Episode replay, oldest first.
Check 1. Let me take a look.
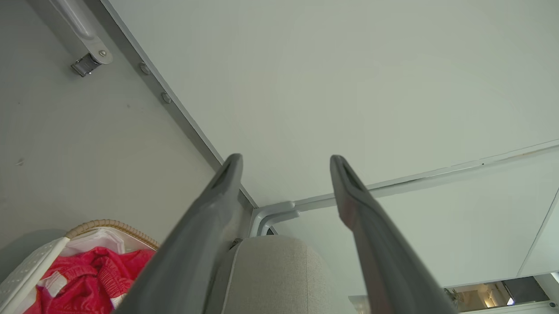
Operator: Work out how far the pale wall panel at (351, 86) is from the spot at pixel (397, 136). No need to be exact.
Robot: 240 mm
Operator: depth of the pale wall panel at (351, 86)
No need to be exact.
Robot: 621 mm
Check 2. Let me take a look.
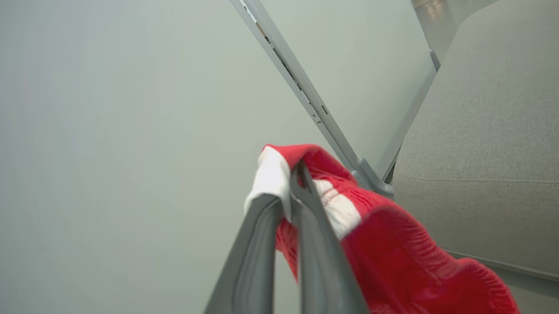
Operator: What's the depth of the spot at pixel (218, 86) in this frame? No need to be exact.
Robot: 564 mm
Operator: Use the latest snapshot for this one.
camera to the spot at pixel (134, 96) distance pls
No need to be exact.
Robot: 457 mm
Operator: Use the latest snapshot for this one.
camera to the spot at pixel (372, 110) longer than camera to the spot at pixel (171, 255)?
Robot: Yes
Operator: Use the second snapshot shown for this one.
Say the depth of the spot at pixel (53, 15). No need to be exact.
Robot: 376 mm
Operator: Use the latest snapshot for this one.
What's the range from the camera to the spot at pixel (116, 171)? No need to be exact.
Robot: 438 mm
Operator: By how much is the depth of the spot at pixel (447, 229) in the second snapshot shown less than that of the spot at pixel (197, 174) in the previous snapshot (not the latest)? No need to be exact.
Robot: 327 mm
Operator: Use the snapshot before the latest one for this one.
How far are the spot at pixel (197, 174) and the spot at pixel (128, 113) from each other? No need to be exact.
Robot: 296 mm
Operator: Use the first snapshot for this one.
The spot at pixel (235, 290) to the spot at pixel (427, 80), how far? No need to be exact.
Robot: 791 mm
